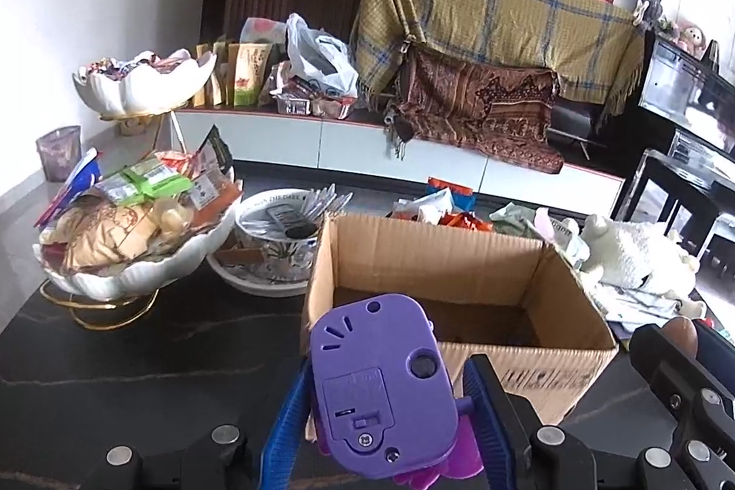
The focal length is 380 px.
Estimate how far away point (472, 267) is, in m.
0.365
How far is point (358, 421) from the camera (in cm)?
9.7
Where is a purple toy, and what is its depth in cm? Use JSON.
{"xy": [385, 410], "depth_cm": 9.8}
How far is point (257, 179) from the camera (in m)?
1.466
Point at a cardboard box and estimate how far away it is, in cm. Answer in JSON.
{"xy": [507, 298], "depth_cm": 38.3}
